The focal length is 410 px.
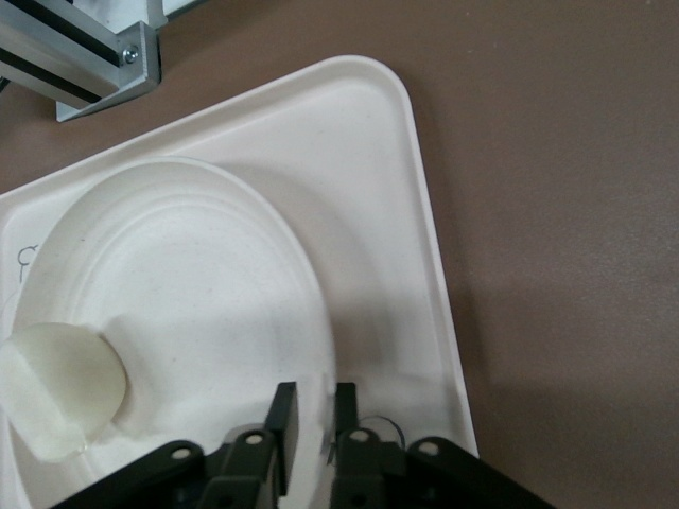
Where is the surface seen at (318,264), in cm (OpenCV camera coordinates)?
(-1.0, 0.4, 18.1)

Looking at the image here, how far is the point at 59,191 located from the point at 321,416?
22.4 centimetres

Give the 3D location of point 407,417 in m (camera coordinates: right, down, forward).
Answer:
(0.026, 0.063, 0.160)

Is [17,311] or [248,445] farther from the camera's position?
[17,311]

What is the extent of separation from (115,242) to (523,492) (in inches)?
8.23

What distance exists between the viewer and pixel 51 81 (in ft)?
0.75

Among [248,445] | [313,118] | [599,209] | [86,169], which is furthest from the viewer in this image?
[86,169]

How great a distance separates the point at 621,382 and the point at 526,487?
50 mm

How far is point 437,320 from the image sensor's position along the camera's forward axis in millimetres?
159

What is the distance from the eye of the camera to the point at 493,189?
0.16 meters

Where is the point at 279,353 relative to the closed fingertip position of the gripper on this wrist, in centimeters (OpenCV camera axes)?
(-1.6, -1.8, 1.1)

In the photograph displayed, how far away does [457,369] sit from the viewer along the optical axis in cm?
15.4

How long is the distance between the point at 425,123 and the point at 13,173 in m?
0.29

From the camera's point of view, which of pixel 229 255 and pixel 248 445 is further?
pixel 229 255

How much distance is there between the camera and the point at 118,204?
0.20 m

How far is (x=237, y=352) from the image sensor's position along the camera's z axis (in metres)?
0.18

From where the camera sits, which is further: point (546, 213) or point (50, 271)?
point (50, 271)

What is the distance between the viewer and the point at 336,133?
186 millimetres

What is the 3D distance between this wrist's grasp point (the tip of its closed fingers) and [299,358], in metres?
0.02

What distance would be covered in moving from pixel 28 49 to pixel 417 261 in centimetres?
22.1

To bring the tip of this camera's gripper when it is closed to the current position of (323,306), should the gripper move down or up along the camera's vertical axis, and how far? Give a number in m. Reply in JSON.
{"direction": "up", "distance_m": 0.039}

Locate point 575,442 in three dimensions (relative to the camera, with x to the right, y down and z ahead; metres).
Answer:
(0.082, 0.066, 0.143)

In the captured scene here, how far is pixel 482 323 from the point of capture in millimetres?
159

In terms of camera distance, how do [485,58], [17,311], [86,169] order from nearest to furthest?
[485,58] → [17,311] → [86,169]

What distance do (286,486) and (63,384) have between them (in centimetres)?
11.6

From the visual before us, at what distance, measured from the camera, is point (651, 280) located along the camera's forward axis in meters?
0.14

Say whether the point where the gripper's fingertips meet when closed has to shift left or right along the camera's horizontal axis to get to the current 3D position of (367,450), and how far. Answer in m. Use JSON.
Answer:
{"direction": "right", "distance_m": 0.018}
